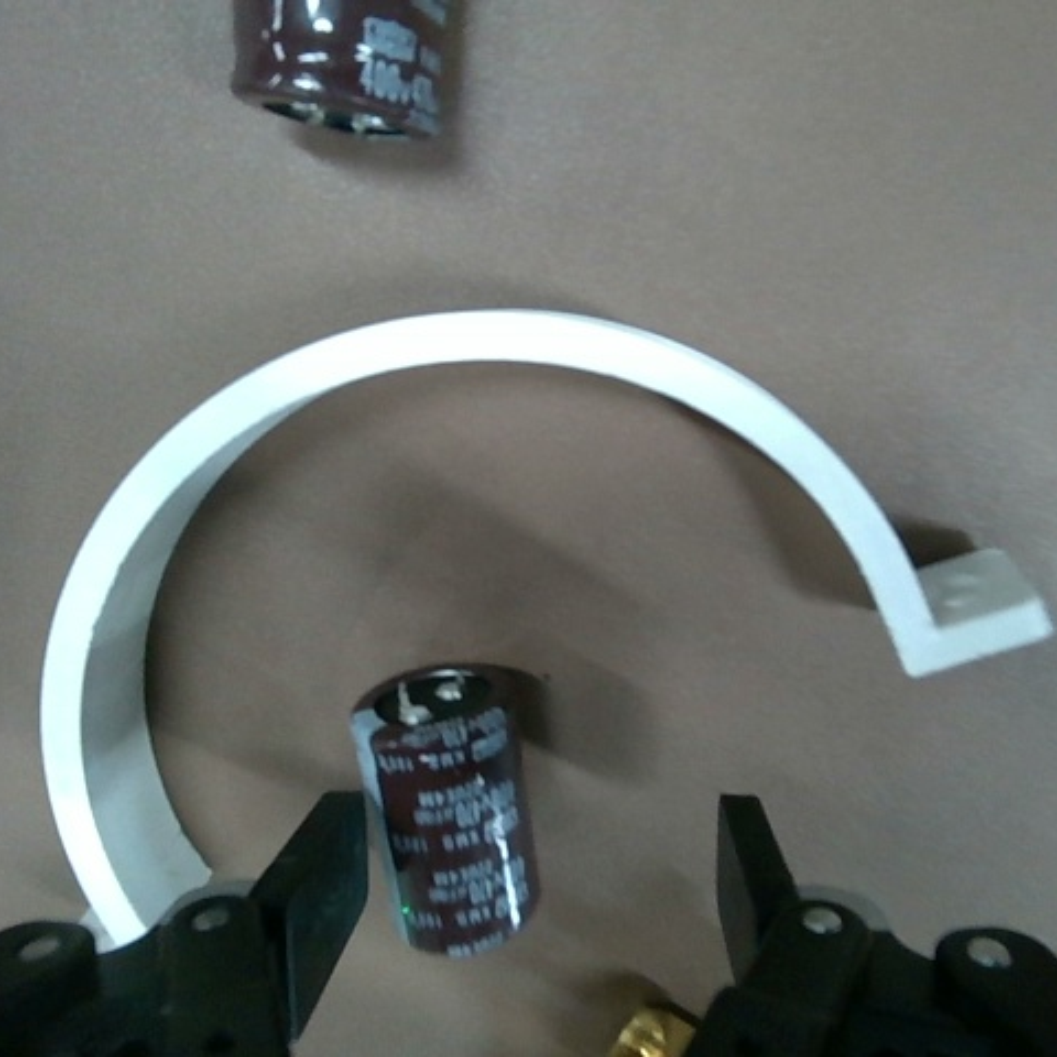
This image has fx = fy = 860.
How broad is the electrolytic capacitor at (445, 809) in cm?
Answer: 2.7
The electrolytic capacitor at (445, 809): how long in cm?
Answer: 5.2
How far from the white curved bracket at (456, 355) is the electrolytic capacitor at (445, 809) in cm?
Answer: 7.6
